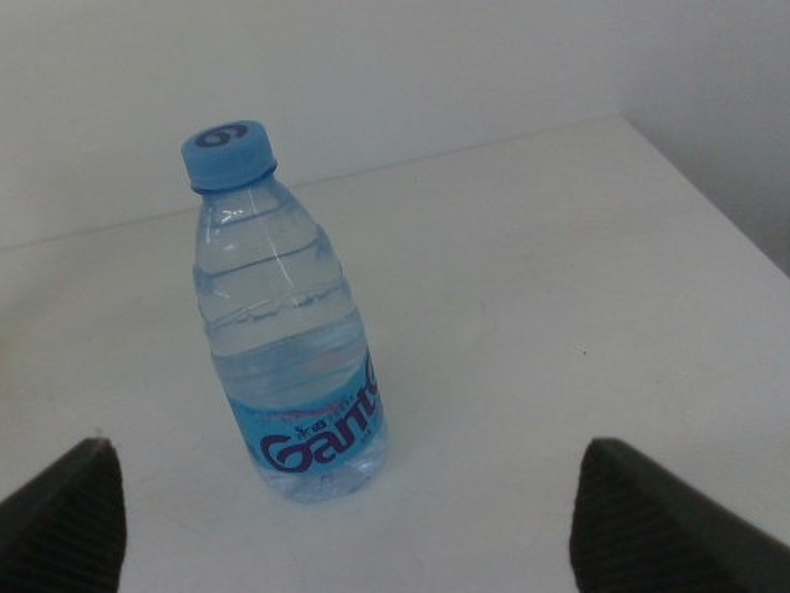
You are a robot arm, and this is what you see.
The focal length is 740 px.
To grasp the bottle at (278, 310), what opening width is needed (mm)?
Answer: 60 millimetres
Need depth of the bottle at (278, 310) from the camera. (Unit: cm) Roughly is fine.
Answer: 28 centimetres
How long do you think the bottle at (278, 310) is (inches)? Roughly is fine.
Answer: 6 inches
